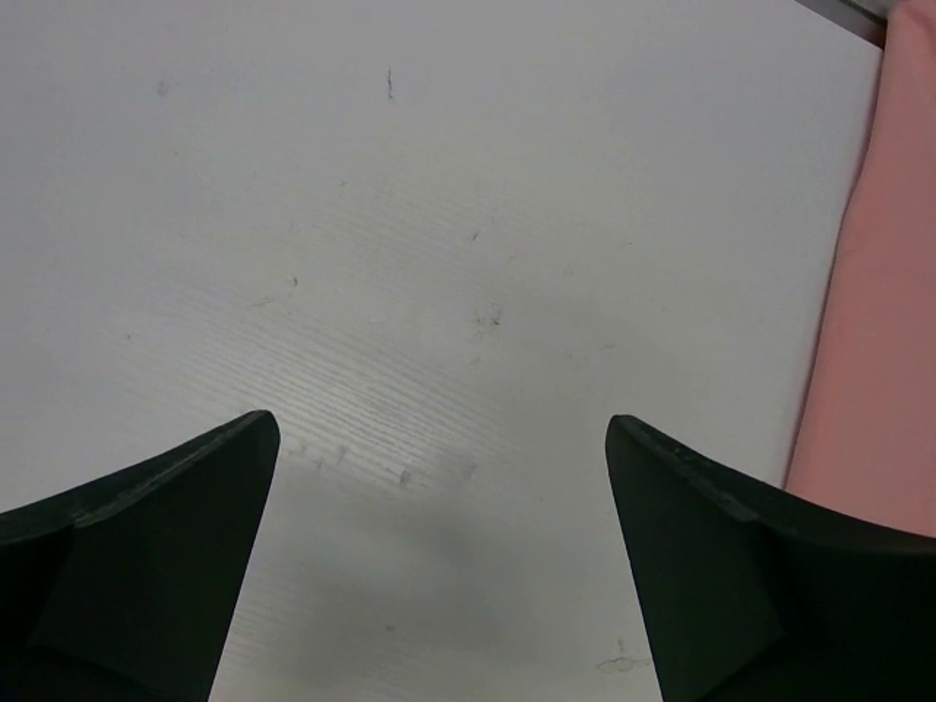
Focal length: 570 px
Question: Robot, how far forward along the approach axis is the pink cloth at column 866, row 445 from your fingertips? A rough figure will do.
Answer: 7 centimetres.

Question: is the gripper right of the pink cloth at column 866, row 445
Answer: No.

